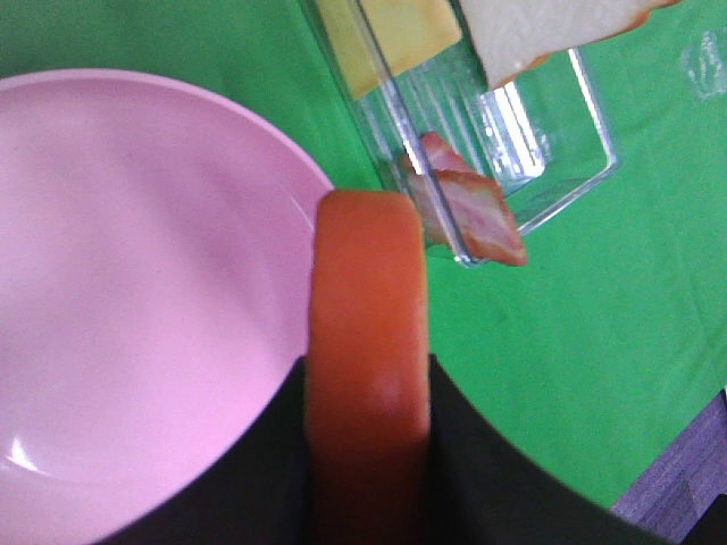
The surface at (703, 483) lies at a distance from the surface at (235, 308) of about 191.7 centimetres.
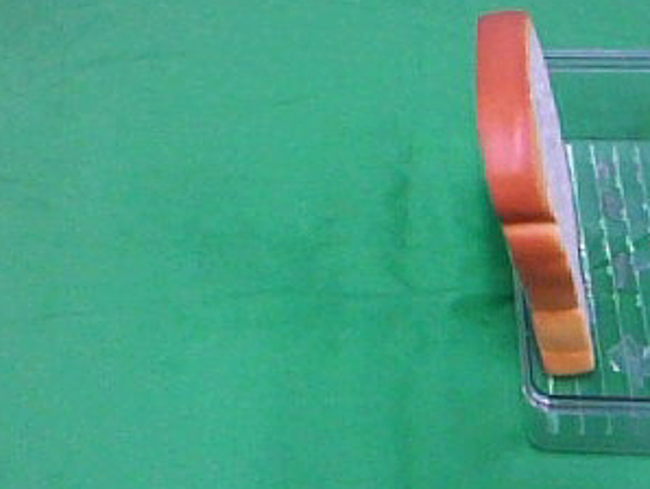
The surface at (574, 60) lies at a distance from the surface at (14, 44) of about 30.3 centimetres.
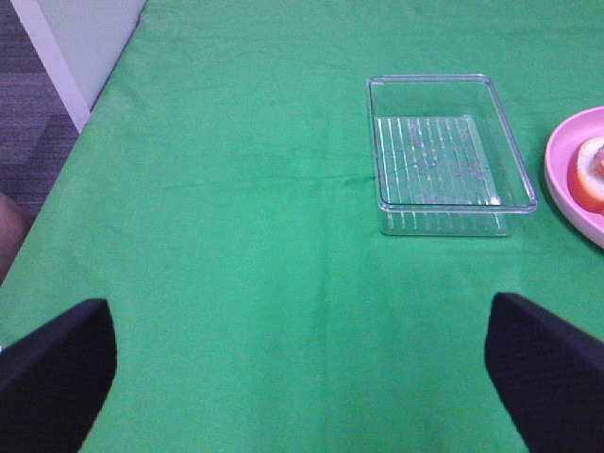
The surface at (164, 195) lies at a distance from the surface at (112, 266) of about 9.0 centimetres.
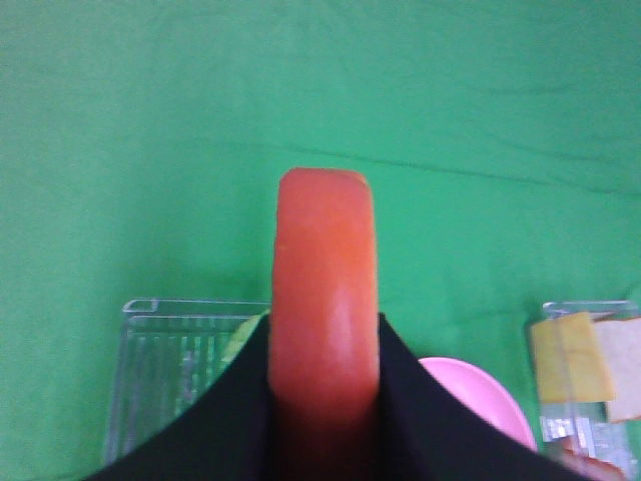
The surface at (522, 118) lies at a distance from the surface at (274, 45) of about 36.3 centimetres.
